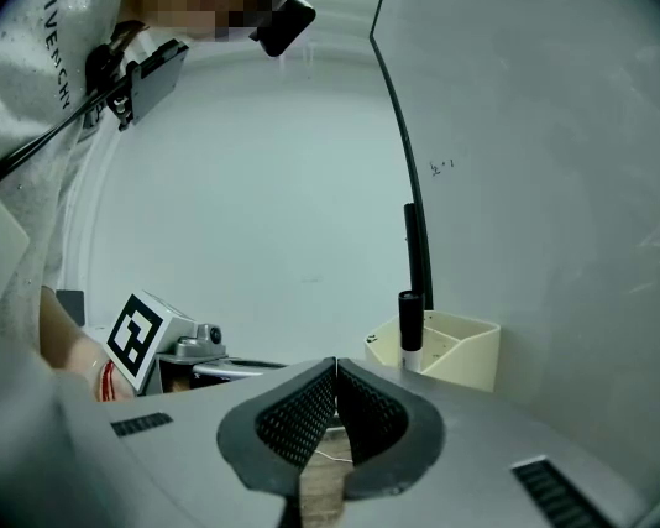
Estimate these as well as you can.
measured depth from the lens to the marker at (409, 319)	0.111 m.
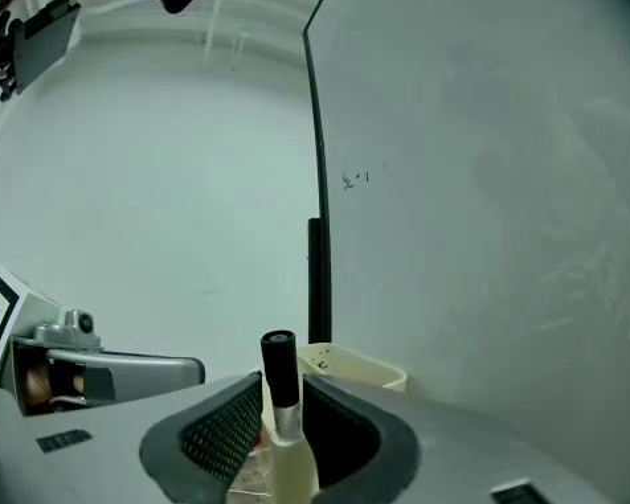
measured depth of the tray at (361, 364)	0.180 m.
